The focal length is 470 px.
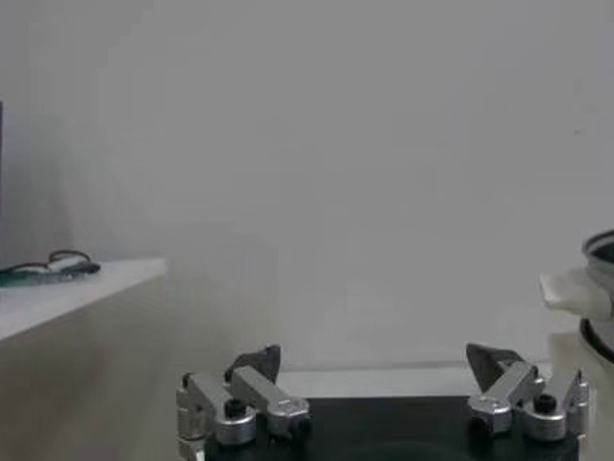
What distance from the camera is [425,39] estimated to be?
0.64m

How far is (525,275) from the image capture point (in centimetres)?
64.3

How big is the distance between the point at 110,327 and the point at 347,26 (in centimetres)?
62.8

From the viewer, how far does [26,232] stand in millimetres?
855

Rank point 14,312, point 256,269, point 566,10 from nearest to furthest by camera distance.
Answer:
1. point 14,312
2. point 566,10
3. point 256,269

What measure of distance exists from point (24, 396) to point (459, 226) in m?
0.84

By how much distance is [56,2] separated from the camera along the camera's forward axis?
0.78 meters

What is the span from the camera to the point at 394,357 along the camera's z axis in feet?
2.33

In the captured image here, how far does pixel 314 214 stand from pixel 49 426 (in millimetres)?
650

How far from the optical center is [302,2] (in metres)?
0.68

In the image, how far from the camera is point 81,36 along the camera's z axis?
779 millimetres

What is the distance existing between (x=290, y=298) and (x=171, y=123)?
1.085 ft

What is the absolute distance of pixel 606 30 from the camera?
22.62 inches

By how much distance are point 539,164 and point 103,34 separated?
689 millimetres

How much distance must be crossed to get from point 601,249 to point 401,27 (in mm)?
407

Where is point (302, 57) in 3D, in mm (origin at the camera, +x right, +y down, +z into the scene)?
(-5, -249, 686)

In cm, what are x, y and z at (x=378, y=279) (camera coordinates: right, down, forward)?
(11.0, 7.4, 70.0)

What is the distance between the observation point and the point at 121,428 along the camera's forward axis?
85.8cm

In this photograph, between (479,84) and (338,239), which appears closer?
(479,84)

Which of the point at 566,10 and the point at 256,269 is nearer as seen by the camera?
the point at 566,10

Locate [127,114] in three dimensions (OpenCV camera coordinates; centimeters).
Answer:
(-28.3, -18.3, 77.4)

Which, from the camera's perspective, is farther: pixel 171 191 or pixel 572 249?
pixel 171 191

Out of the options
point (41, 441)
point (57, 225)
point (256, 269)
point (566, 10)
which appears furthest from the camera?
point (41, 441)
